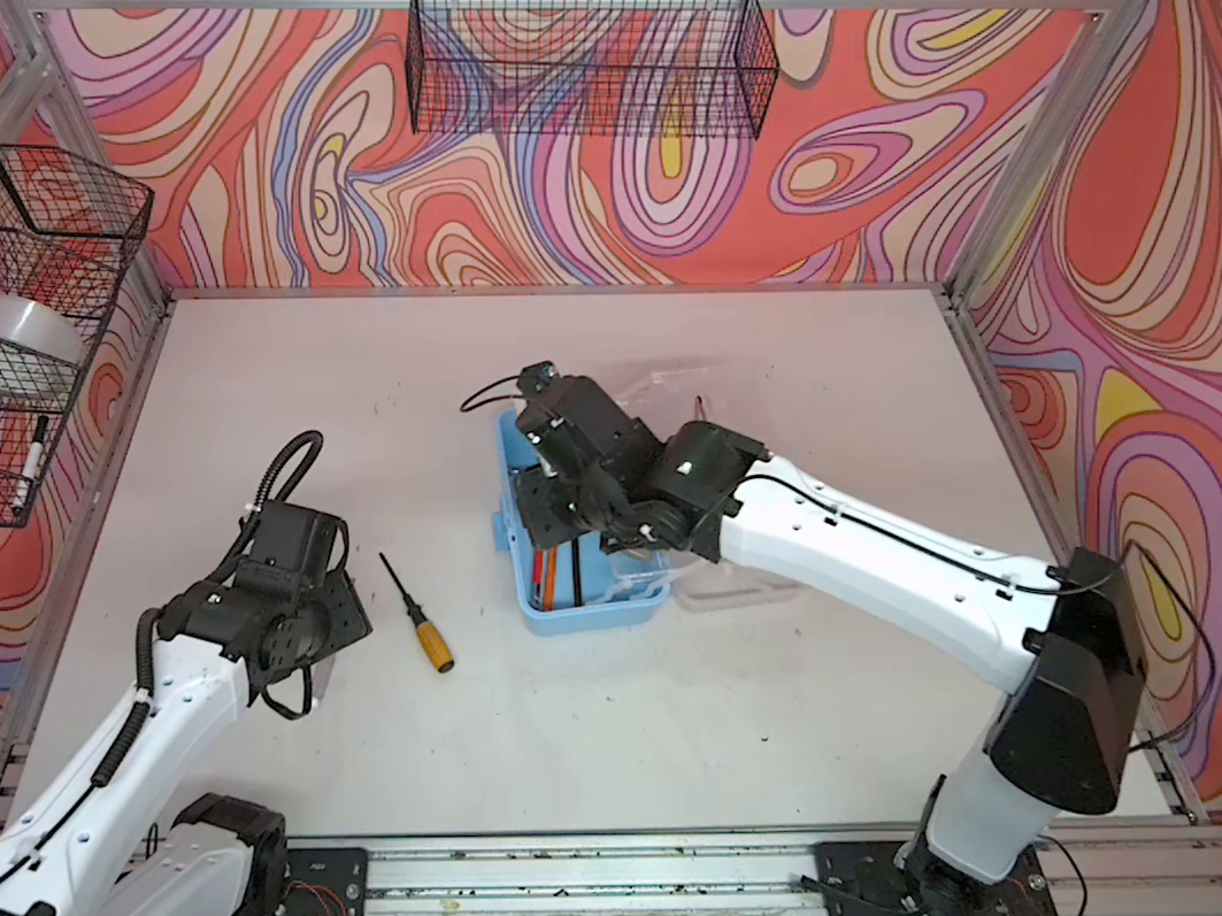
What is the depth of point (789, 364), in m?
1.159
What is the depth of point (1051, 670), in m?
0.422
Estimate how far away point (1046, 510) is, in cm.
106.1
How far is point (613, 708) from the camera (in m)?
0.856
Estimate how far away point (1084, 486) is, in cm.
101.9
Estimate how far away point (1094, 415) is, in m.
0.993
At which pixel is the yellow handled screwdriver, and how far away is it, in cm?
(437, 652), 88.1 cm
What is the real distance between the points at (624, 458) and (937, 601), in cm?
21.1
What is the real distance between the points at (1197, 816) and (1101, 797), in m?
0.565
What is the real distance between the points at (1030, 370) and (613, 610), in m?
0.681
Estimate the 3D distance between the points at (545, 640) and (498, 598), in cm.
6.9
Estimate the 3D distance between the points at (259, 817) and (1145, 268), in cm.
102.8
